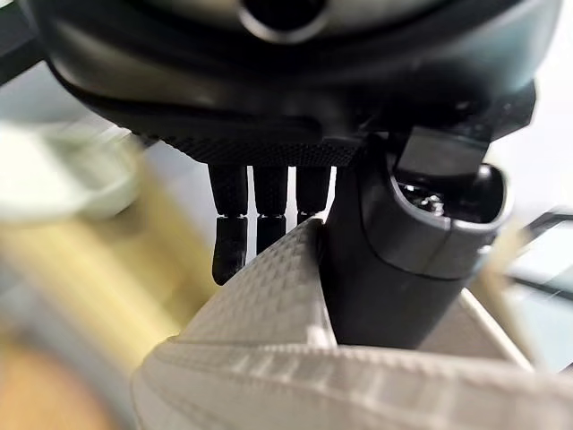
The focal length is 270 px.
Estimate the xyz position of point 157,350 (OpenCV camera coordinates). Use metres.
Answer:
(-0.040, 0.036, 0.078)

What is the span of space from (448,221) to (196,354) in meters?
0.06

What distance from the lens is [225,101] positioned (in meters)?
0.05

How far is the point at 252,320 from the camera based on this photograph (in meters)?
0.07

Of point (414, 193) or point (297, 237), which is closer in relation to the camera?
point (414, 193)

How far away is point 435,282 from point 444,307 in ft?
0.04

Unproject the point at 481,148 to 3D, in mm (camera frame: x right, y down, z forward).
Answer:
(38, -15, 57)

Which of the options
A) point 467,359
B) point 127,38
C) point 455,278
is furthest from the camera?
point 467,359

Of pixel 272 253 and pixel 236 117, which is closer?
pixel 236 117

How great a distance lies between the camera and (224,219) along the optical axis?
0.16 metres

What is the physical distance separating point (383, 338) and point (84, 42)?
0.302ft

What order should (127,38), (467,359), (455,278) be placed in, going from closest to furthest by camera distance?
(127,38) → (455,278) → (467,359)

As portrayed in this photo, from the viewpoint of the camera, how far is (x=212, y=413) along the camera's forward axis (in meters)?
0.06

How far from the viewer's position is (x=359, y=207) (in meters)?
0.07

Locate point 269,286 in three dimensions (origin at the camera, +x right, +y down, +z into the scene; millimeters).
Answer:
(-8, 16, 71)

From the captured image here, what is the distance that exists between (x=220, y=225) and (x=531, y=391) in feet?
0.48

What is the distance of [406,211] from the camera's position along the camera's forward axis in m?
0.06

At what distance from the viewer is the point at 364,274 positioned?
0.229ft

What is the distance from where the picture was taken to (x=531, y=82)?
0.05 m

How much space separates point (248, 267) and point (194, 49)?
5.7 cm

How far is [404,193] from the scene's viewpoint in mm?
60

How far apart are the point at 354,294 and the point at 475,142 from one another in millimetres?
45
